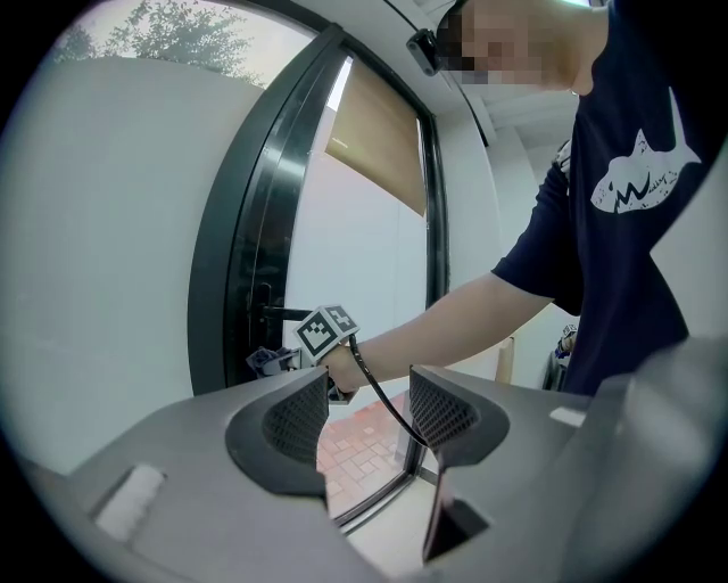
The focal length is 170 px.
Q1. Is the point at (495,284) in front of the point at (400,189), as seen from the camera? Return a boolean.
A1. true

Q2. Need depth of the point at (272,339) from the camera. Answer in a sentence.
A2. The camera is 345 mm from the point at (272,339).

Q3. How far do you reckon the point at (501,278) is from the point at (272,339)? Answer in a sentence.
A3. I'd say 445 mm.

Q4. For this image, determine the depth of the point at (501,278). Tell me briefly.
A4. Roughly 215 mm.

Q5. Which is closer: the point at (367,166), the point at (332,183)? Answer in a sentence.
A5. The closer one is the point at (332,183).

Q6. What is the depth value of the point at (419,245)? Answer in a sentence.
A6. The camera is 793 mm from the point at (419,245).

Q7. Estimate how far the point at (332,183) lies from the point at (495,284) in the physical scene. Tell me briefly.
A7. Straight line: 494 mm.

